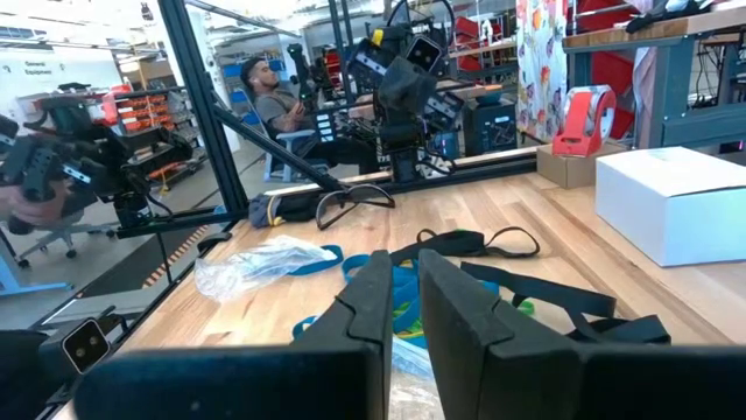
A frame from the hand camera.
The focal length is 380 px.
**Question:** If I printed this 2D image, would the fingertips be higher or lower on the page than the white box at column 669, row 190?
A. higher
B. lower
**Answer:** B. lower

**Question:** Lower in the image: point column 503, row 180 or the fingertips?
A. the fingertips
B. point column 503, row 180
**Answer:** A. the fingertips

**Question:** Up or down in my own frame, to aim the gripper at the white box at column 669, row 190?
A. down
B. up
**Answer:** A. down

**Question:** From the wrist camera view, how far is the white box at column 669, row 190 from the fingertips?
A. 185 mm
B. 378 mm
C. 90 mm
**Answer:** B. 378 mm

